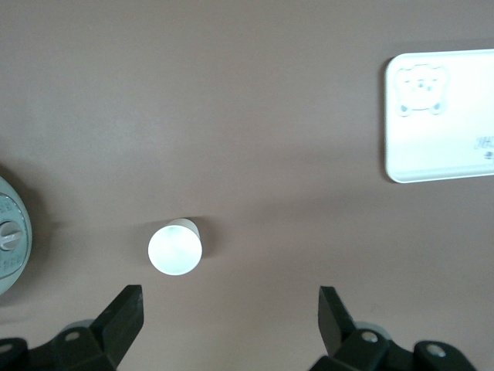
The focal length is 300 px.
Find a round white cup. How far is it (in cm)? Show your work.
Pixel: (175, 247)
Edges: (153, 264), (198, 234)
Span in the image = √((198 − 153)² + (264 − 234)²) = 54 px
True span ≈ 8.0 cm
Depth = focal length × true span / span in the image = 300 × 8.0 / 54 = 44.4 cm
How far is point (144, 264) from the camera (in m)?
0.523
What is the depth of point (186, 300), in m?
0.541
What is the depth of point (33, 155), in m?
0.478
